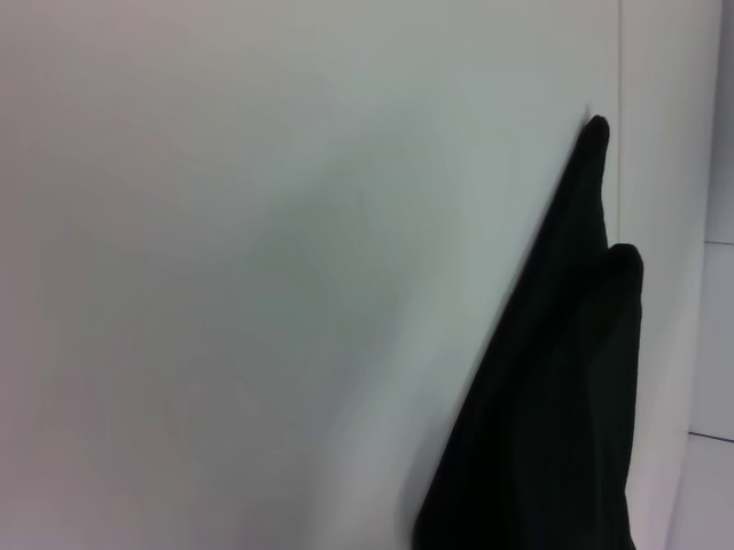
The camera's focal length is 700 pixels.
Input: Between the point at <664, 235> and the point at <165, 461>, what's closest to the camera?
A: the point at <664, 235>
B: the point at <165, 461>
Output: B
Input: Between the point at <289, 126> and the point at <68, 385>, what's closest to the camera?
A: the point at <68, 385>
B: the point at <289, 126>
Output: A
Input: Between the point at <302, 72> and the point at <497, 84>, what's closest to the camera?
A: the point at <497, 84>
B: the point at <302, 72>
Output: B
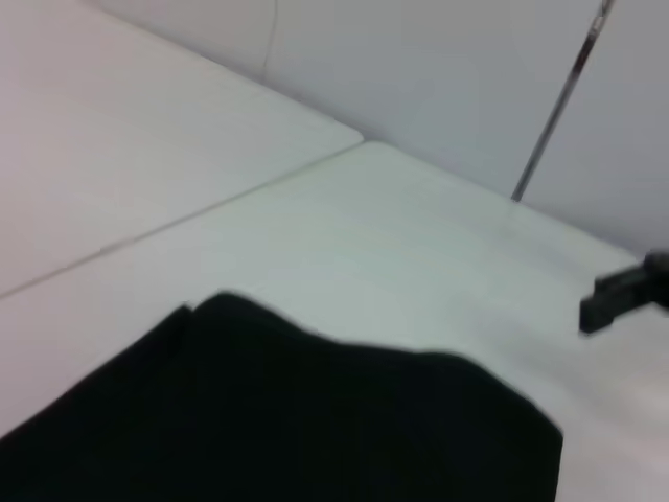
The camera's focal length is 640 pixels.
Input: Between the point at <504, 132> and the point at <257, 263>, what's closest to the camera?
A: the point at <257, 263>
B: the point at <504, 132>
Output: A
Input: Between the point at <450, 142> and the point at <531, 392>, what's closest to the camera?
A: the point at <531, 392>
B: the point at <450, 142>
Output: A
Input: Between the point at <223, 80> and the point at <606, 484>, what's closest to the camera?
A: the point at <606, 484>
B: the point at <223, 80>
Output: A
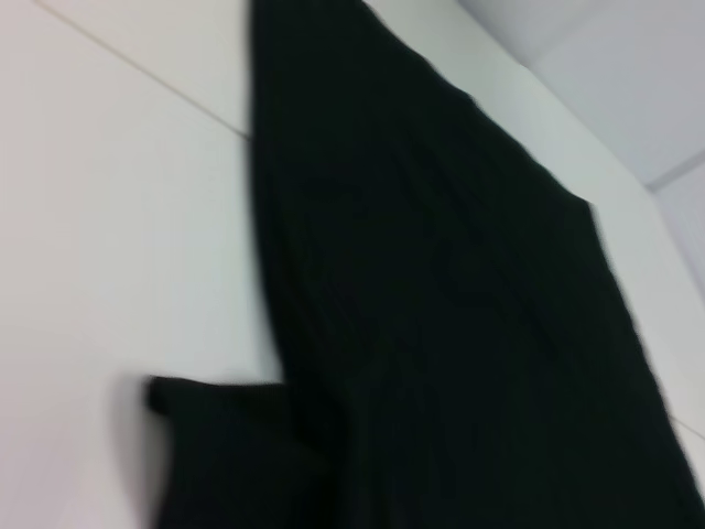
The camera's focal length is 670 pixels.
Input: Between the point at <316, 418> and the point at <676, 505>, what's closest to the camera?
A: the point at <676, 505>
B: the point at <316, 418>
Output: B
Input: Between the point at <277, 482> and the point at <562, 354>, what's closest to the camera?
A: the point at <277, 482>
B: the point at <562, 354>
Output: A
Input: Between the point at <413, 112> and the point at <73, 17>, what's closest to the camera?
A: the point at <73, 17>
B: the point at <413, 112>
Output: A
